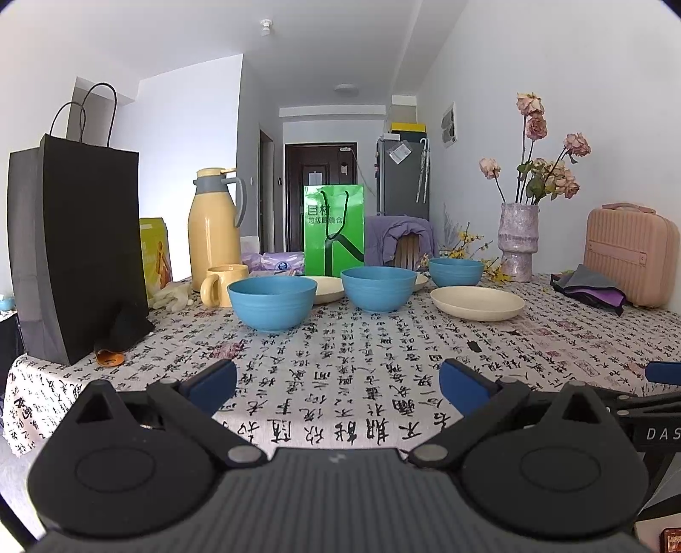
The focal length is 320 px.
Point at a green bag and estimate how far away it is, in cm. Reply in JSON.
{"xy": [334, 208], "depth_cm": 88.4}
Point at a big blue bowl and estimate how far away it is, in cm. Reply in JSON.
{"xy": [270, 304], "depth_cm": 45.0}
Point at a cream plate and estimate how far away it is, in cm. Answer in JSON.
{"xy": [488, 302], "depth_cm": 63.1}
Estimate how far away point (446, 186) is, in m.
2.749
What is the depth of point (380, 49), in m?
2.647
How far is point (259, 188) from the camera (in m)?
3.863
